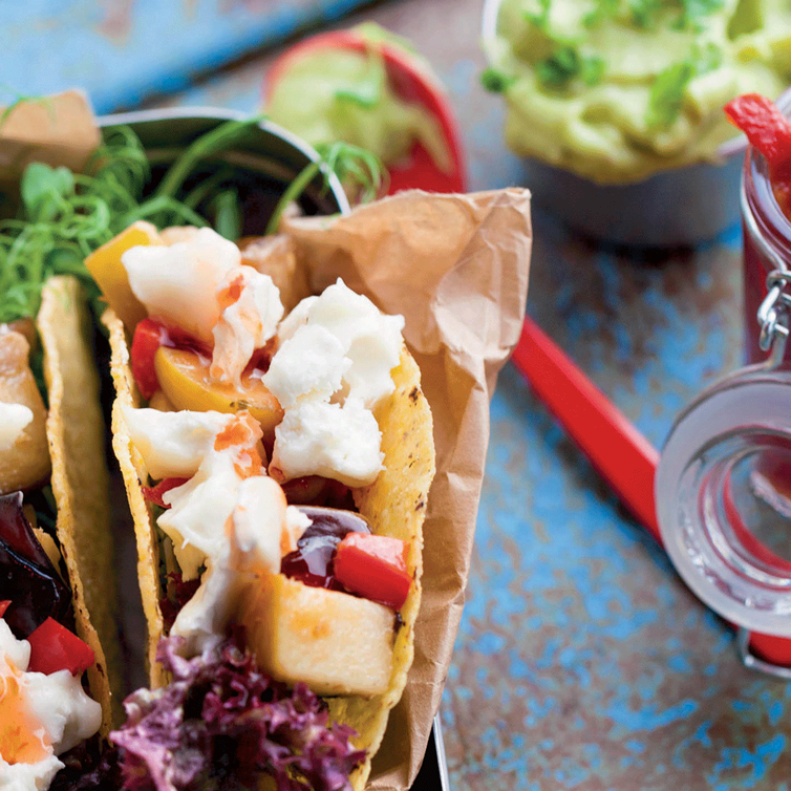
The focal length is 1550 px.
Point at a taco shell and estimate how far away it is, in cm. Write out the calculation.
Position in the image: (373, 504)
Opposite edges: (107, 311), (412, 659)
Size in the image = √((412 - 107)² + (659 - 311)²) = 463 px
Real size ≈ 9.3 cm
Depth = focal length × real size / size in the image = 1550 × 9.3 / 463 = 31.1 cm
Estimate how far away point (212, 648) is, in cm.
29.1
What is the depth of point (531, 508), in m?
0.407
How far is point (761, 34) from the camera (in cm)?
39.8
